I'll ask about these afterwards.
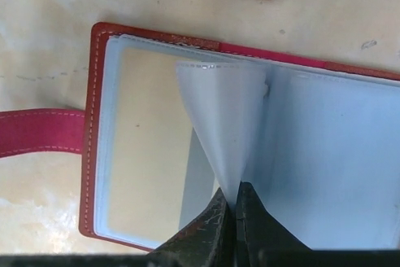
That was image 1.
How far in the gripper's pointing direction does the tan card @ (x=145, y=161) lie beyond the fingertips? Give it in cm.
1.9 cm
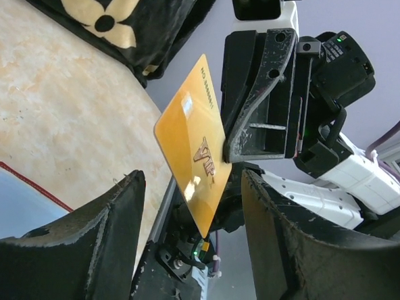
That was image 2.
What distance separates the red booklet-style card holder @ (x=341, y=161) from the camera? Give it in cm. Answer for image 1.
14.9 cm
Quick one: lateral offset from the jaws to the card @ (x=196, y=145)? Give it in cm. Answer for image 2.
Right: 0.2 cm
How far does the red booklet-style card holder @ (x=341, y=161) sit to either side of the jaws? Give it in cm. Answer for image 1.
Right: 4.4 cm
